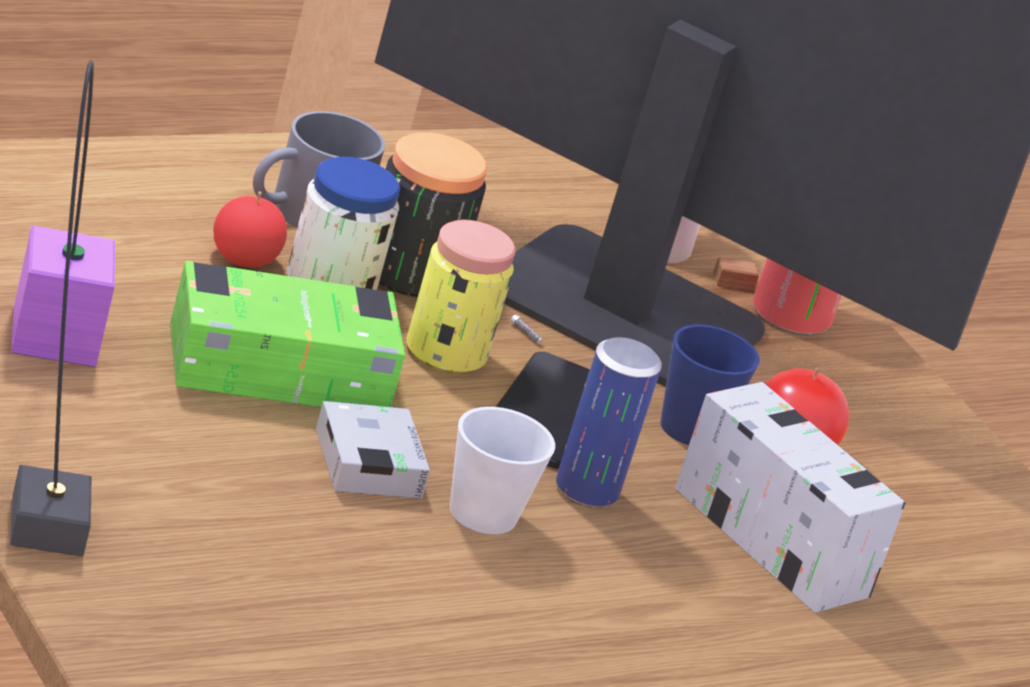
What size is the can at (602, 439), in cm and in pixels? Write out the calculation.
True span: about 14.1 cm
Opposite edges: (581, 505), (634, 341)
Span in the image = sqrt((634 - 581)^2 + (505 - 341)^2) = 172 px
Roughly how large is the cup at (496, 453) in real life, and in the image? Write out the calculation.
True span: about 9.8 cm
Opposite edges: (462, 524), (517, 413)
Span in the image = sqrt((517 - 462)^2 + (524 - 413)^2) = 124 px
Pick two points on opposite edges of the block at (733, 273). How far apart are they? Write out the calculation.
True span: about 4.1 cm
Opposite edges: (714, 270), (758, 277)
Span in the image = sqrt((758 - 714)^2 + (277 - 270)^2) = 45 px
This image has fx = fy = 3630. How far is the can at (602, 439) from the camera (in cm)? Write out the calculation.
Distance from the camera = focal length * true span / span in the image = 3630 * 14.1 / 172 = 297.6 cm
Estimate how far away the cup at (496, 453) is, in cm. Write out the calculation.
Distance from the camera = focal length * true span / span in the image = 3630 * 9.8 / 124 = 286.9 cm
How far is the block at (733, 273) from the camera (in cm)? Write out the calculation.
Distance from the camera = focal length * true span / span in the image = 3630 * 4.1 / 45 = 330.7 cm
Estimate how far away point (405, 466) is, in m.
2.831
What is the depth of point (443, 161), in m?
3.079
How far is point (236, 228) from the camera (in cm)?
305.0
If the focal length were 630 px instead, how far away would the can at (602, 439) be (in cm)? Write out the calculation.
Distance from the camera = focal length * true span / span in the image = 630 * 14.1 / 172 = 51.6 cm
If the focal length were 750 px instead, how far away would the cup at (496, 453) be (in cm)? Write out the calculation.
Distance from the camera = focal length * true span / span in the image = 750 * 9.8 / 124 = 59.3 cm
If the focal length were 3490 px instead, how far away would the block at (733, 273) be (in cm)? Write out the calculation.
Distance from the camera = focal length * true span / span in the image = 3490 * 4.1 / 45 = 318.0 cm
